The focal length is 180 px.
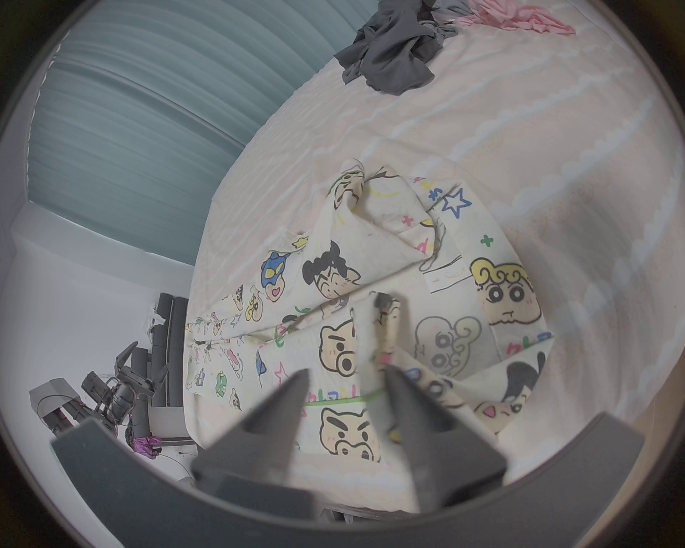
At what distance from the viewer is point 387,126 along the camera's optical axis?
18.8 centimetres

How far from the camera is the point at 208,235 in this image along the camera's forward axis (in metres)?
0.71

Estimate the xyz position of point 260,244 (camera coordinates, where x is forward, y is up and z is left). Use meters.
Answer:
(0.300, 0.052, 0.139)

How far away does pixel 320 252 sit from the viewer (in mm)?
141

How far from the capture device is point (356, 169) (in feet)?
0.45

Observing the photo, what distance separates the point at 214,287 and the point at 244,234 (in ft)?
0.58

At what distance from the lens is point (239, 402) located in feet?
0.66

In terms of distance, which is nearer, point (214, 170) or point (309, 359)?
point (309, 359)

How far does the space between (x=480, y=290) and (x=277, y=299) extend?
168 mm

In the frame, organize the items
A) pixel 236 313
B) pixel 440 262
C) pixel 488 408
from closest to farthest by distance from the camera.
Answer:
pixel 488 408
pixel 440 262
pixel 236 313

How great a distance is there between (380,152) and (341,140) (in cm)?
9.6

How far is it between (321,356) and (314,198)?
0.631 feet

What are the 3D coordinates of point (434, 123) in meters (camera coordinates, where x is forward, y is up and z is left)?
(0.147, 0.158, -0.097)

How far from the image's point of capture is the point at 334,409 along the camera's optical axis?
0.346ft

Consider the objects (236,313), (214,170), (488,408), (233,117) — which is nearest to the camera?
(488,408)

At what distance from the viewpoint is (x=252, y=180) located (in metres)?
0.50

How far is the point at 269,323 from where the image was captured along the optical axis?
18.3 cm

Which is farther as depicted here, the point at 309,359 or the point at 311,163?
the point at 311,163

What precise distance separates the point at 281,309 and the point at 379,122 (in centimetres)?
25.9

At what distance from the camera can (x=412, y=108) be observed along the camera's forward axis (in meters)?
0.17

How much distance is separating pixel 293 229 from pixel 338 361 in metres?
0.19

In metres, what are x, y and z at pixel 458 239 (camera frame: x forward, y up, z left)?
(0.114, 0.024, -0.081)

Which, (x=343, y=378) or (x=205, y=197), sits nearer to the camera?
(x=343, y=378)
